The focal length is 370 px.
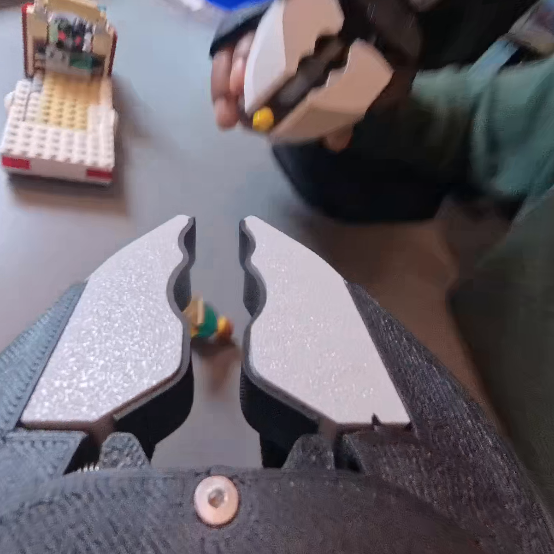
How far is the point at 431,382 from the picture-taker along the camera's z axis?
0.256 ft

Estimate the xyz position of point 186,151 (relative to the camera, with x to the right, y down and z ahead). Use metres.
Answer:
(-0.079, -0.108, 0.299)

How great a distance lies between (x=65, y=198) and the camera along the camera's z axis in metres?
0.217

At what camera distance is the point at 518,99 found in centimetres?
36.8

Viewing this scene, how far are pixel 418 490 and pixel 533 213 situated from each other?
0.298 metres

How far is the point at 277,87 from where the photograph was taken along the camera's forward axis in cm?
14.5

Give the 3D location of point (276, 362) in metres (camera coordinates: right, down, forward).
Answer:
(-0.001, 0.017, 0.077)

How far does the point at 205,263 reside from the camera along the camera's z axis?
0.240 metres

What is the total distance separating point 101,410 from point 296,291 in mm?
52

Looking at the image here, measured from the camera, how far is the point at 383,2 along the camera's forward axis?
206 millimetres

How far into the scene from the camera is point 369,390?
0.244 ft

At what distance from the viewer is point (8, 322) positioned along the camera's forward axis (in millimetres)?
162

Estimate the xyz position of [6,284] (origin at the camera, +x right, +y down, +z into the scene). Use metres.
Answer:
(-0.139, 0.004, 0.171)

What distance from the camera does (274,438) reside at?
79 mm
